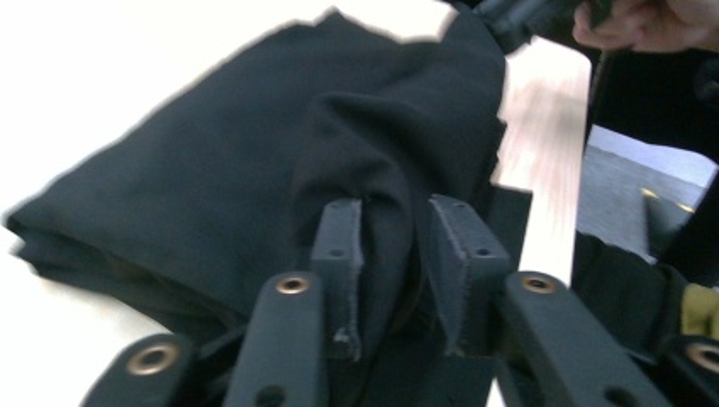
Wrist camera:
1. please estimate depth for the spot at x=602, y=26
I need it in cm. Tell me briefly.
The distance between the lens and the spot at x=602, y=26 is 25.0 cm.
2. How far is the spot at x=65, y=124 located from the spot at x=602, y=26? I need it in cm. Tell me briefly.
Measured in 3D, the distance from the spot at x=65, y=124 to the spot at x=602, y=26 is 38.0 cm.
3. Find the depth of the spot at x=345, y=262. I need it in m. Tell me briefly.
The spot at x=345, y=262 sits 0.077 m from the camera.
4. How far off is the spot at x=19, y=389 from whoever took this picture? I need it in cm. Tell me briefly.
Along the camera's viewing axis, the spot at x=19, y=389 is 15.8 cm out.
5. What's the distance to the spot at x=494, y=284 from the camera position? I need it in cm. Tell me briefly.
The camera is separated from the spot at x=494, y=284 by 7.3 cm.
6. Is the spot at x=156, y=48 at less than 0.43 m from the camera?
Yes.
